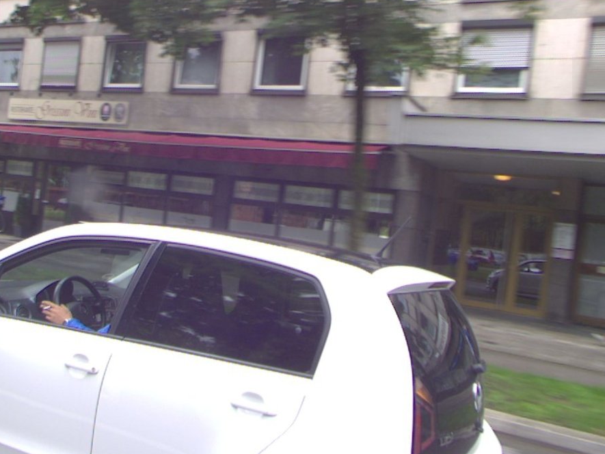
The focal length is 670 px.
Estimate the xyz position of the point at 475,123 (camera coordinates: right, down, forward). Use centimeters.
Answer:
(302, -177, 1237)

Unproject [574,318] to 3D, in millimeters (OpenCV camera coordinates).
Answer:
(5765, 1885, 15197)

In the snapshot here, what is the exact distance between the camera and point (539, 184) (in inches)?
674

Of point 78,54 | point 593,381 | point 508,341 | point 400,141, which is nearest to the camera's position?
point 508,341

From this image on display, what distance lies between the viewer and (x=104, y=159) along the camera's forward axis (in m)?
17.5

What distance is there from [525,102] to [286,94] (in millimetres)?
5057

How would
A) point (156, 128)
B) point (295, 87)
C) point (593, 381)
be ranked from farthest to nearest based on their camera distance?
point (156, 128), point (295, 87), point (593, 381)

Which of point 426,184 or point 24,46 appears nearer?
point 426,184

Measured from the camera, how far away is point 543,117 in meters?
13.3

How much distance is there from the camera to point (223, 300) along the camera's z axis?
256 cm

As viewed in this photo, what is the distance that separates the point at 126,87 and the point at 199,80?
2.24 m

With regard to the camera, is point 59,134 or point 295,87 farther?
point 59,134

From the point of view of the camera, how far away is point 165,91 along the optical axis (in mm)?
16850

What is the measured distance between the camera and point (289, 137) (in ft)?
49.8

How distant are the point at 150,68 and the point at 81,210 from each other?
160 inches

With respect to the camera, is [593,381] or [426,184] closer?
[593,381]

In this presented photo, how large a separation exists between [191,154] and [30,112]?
649 centimetres

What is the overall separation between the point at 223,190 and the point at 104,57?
17.3 ft

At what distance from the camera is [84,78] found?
17935mm

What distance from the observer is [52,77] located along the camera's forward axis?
18.4 meters

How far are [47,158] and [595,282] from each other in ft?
46.3

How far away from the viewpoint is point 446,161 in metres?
14.2

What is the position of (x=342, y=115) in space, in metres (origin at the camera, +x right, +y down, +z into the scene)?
(0.84, -2.35, 14.92)
